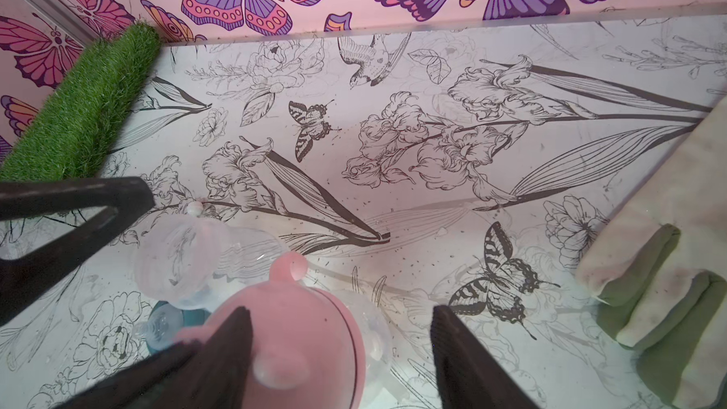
Which way is the teal collar near (168, 326), left or right of the gripper jaws? Reply in plain English. The answer is left.
In its own camera frame, must the tool tip rise or drop to point straight at the teal collar near (168, 326)? Reply in plain English. It has to go down to point at the teal collar near (168, 326).
In the approach direction, what's the distance between the fingertips and the teal collar near (168, 326)? Reply in plain English. The teal collar near (168, 326) is 11.5 centimeters ahead.
